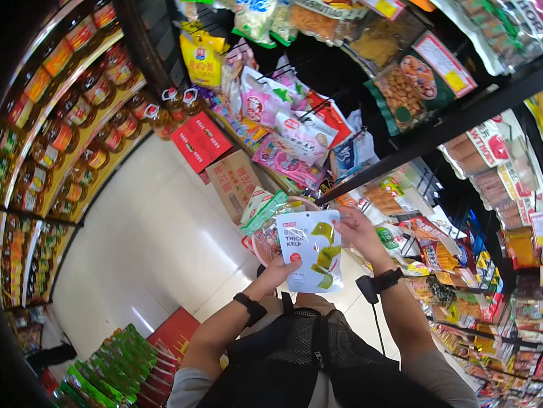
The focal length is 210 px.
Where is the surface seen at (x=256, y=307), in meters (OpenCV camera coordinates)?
(-0.044, 0.251, 0.468)

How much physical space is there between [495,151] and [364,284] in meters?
0.449

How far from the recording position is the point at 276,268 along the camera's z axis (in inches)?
20.37

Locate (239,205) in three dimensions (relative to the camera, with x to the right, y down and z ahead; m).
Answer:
(-0.173, 0.009, 1.116)

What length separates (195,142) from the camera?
47.66 inches

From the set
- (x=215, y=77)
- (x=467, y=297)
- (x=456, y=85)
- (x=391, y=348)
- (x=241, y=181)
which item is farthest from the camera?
(x=241, y=181)

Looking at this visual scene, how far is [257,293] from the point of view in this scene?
480mm

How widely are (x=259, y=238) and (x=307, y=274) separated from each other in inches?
10.70

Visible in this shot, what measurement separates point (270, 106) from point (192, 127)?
699 mm

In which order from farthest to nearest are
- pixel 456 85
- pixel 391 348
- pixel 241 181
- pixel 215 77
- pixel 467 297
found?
pixel 241 181, pixel 215 77, pixel 467 297, pixel 391 348, pixel 456 85

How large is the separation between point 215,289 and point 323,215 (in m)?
1.105

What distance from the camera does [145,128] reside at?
1285 millimetres

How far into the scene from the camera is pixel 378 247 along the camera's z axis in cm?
39.3

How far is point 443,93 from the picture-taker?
265 mm

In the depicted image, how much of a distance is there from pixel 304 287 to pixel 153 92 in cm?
169.1

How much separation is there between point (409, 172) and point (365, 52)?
0.390m

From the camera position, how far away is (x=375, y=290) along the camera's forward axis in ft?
1.267

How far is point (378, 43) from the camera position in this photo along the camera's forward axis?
362 mm

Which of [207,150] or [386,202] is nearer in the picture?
[386,202]

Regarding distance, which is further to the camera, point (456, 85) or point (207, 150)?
point (207, 150)

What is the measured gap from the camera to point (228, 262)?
4.320ft

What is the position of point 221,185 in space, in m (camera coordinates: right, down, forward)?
(-0.274, -0.100, 1.123)

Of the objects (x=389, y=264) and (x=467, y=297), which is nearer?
(x=389, y=264)
